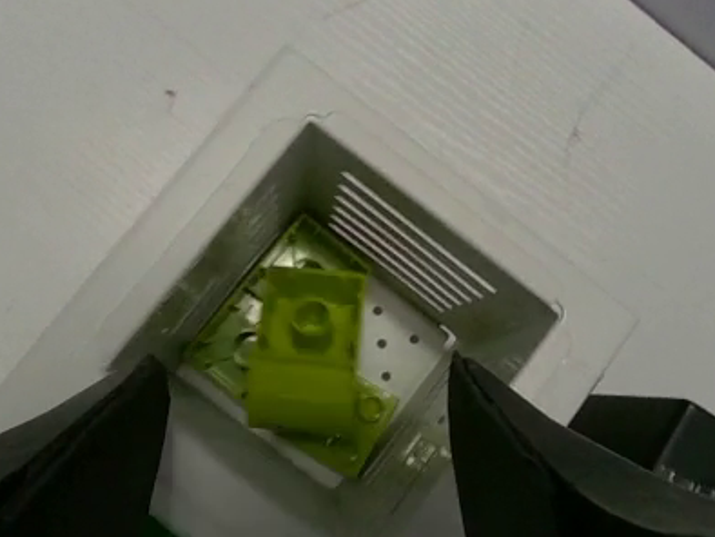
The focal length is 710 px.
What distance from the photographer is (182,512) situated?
15.1 centimetres

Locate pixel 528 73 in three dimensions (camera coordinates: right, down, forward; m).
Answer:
(0.075, -0.085, 0.316)

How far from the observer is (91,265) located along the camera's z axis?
11.28 inches

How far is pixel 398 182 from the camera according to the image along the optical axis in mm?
167

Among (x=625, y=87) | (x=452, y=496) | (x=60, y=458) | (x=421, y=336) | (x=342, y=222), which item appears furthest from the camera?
(x=625, y=87)

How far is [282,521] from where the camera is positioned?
154 millimetres

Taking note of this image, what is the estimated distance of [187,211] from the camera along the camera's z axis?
0.162 metres

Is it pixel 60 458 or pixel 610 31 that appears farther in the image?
pixel 610 31

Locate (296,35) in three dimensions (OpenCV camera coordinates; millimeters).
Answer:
(-26, -100, 309)

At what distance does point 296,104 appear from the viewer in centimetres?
16.8

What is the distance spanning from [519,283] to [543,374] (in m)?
0.022

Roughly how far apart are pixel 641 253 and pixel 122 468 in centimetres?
25.3

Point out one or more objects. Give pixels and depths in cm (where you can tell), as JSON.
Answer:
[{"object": "white container", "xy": [284, 528], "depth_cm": 15.3}, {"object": "lime lego", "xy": [309, 347]}]

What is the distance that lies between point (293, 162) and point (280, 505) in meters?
0.083

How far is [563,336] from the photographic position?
166 mm

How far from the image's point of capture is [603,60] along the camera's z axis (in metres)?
0.320

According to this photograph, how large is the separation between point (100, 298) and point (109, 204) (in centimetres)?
14.4

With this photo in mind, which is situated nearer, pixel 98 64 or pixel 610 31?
pixel 98 64
